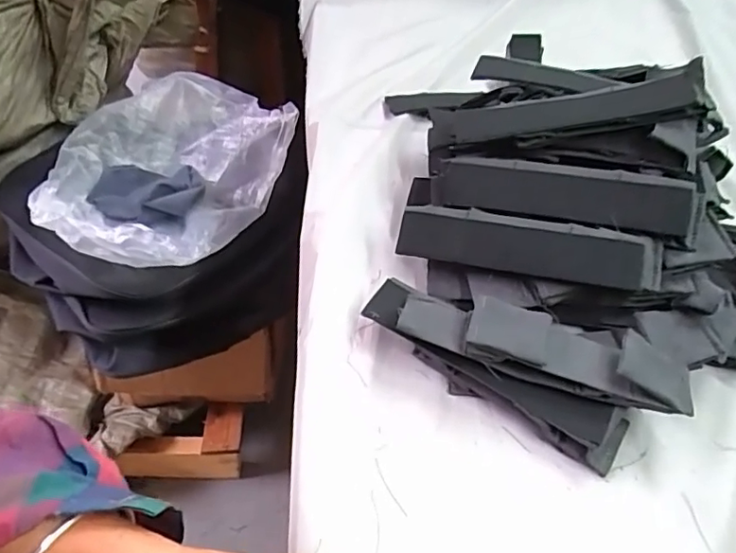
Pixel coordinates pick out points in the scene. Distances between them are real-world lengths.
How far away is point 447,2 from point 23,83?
75.1cm

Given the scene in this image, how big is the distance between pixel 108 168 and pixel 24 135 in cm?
20.2

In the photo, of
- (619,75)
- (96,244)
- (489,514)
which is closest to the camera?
(489,514)

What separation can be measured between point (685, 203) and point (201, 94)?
0.86m

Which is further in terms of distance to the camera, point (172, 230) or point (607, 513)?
point (172, 230)

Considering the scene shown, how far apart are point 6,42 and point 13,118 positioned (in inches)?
5.00

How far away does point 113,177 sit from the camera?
955 millimetres

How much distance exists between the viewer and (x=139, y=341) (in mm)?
854

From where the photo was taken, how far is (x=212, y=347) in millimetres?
873

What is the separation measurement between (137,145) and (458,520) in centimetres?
86.5

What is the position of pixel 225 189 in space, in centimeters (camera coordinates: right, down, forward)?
(-24.3, -14.8, 96.9)

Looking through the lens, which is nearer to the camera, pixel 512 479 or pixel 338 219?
pixel 512 479

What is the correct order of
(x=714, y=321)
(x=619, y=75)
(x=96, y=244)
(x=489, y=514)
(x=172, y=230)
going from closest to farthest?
(x=489, y=514), (x=714, y=321), (x=619, y=75), (x=96, y=244), (x=172, y=230)

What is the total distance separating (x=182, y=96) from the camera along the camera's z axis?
3.411ft

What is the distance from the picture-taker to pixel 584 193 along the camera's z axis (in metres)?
0.45

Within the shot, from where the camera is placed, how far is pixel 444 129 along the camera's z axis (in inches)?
21.01

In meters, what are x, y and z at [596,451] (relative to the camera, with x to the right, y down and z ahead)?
(0.147, 0.112, 0.365)

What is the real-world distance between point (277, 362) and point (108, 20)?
2.340 feet

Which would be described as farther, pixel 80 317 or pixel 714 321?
pixel 80 317

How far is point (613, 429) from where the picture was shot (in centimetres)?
37.3

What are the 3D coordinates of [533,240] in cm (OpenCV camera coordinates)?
(13.0, -2.9, 44.7)

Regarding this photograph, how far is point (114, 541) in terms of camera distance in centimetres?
21.8

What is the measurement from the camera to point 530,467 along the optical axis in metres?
0.37
